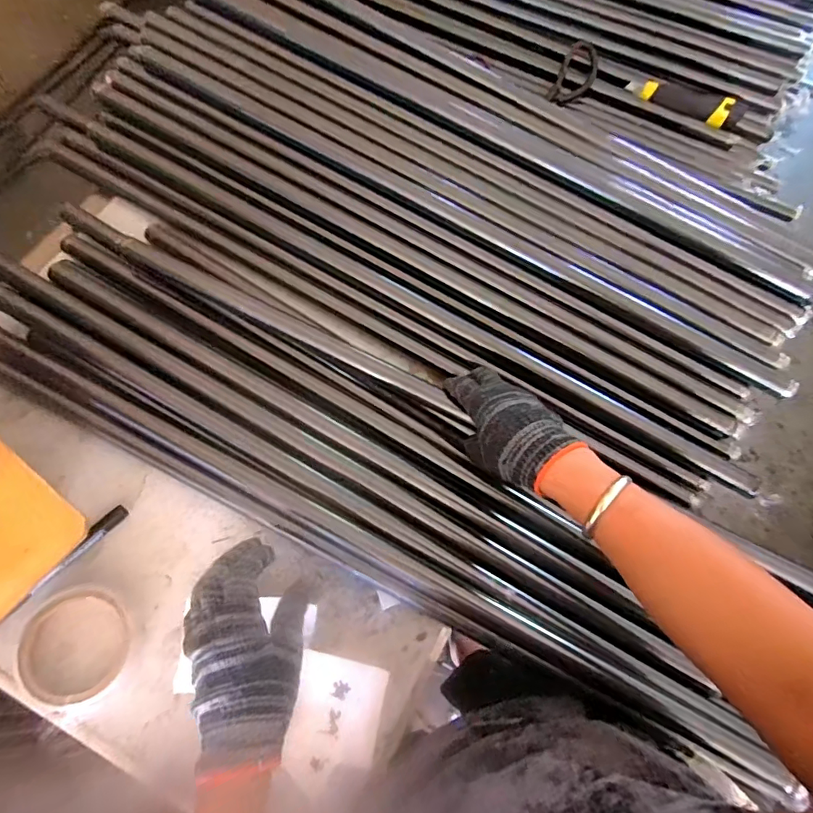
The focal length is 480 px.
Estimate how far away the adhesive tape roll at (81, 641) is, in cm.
42.3
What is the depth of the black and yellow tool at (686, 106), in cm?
67.7
